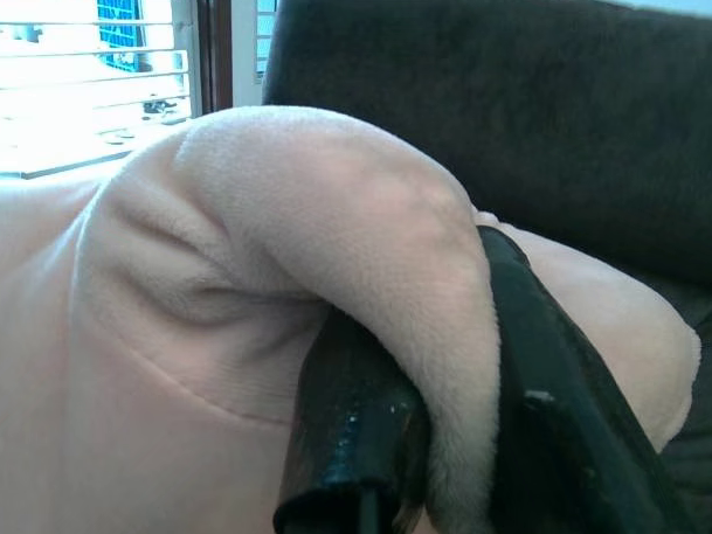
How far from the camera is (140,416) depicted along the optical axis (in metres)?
0.083

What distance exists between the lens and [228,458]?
0.081 metres

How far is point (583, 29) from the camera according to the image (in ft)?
1.343

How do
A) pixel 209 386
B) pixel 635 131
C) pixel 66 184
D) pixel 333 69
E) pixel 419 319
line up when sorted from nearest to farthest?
pixel 419 319
pixel 209 386
pixel 66 184
pixel 635 131
pixel 333 69

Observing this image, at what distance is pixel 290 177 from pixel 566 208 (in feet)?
1.415

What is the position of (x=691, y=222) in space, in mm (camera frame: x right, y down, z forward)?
(280, -37, 394)

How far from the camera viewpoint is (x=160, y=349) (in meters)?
0.082

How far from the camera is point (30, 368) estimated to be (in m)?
0.093

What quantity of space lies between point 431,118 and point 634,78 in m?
0.178

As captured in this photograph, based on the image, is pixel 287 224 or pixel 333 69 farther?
pixel 333 69

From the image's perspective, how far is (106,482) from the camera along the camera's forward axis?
0.276 ft

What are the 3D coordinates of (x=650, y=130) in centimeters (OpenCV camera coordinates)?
(24.4, -11.4, 38.9)

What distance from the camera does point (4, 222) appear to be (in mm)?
125

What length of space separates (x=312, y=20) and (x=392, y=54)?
0.395 feet

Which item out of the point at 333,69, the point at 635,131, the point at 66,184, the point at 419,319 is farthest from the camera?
the point at 333,69

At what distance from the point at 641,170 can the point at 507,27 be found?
0.176 m

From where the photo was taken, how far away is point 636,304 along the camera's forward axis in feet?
0.319

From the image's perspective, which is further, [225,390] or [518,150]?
[518,150]

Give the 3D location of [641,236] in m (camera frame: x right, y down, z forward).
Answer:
(0.254, -0.027, 0.420)

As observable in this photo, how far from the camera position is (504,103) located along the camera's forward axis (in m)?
0.439

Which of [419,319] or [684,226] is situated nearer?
[419,319]

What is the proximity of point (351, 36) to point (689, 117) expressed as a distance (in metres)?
0.333

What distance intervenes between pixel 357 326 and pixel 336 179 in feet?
0.065
